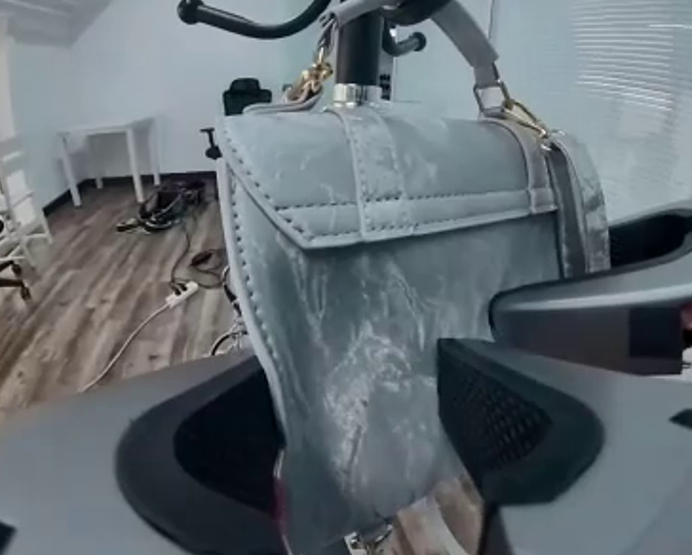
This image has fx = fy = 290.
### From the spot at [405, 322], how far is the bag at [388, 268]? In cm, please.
Estimated: 2.0 cm.

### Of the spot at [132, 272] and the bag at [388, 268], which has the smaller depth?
It looks like the bag at [388, 268] is nearer.

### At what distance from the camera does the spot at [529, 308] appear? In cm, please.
Around 9.5 cm.

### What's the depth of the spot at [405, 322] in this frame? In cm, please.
Approximately 10.1 cm.

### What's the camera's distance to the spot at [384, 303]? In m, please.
The spot at [384, 303] sits about 0.098 m away.

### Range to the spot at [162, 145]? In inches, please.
Roughly 96.7 in from the viewpoint.

